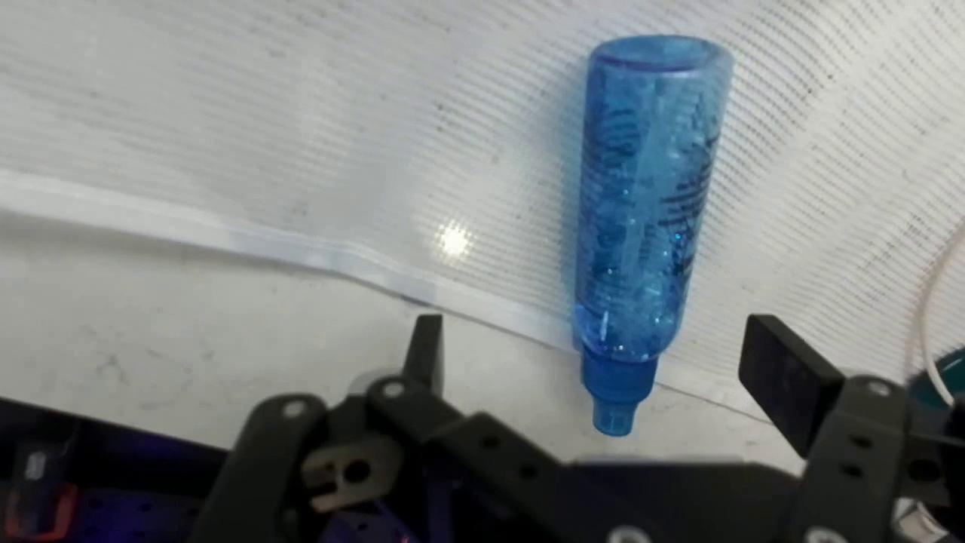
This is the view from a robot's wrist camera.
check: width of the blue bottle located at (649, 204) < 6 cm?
yes

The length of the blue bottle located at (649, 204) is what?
11.0 cm

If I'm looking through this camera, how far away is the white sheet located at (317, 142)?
13.8 cm

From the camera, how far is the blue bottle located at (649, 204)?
13.0 cm

